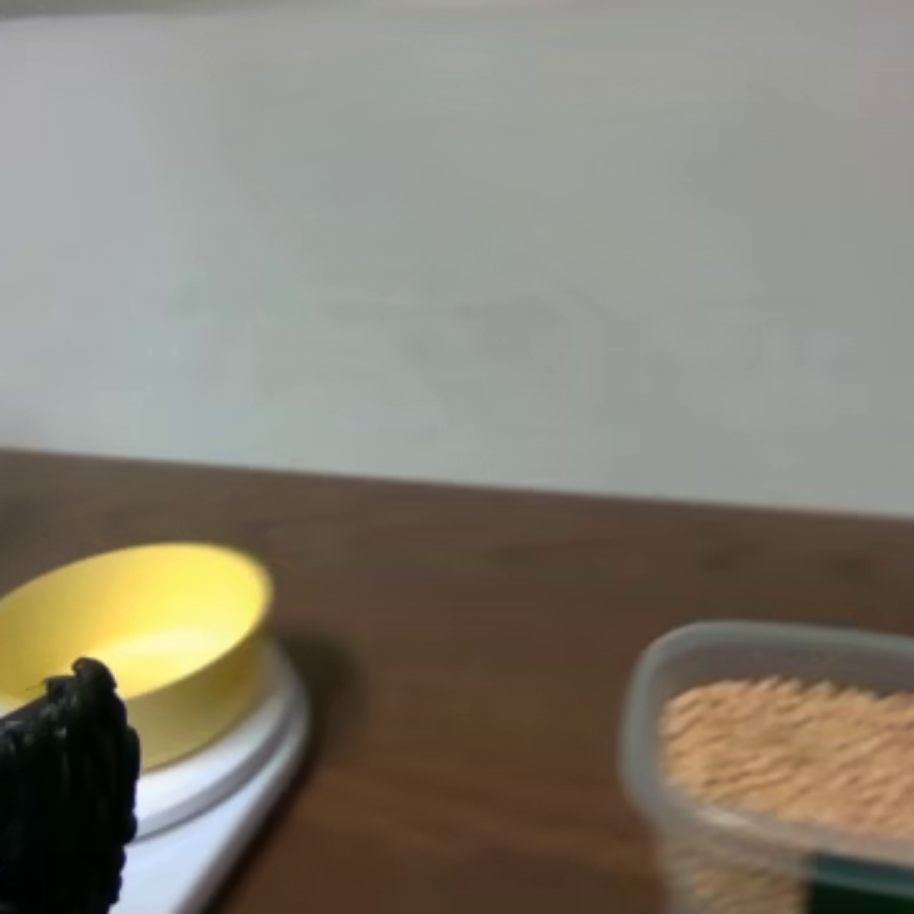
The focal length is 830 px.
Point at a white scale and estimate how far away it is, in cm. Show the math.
Location: (209, 798)
Opposite edges: (172, 765), (258, 823)
Size in pixels = sqrt((258 - 172)^2 + (823 - 765)^2) = 104 px
Real size: about 4.1 cm
Depth = focal length * real size / size in pixels = 830 * 4.1 / 104 = 32.7 cm
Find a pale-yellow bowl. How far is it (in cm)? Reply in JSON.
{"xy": [145, 608], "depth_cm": 39.1}
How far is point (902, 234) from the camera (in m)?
0.531
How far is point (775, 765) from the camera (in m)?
0.303
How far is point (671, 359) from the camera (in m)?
0.591
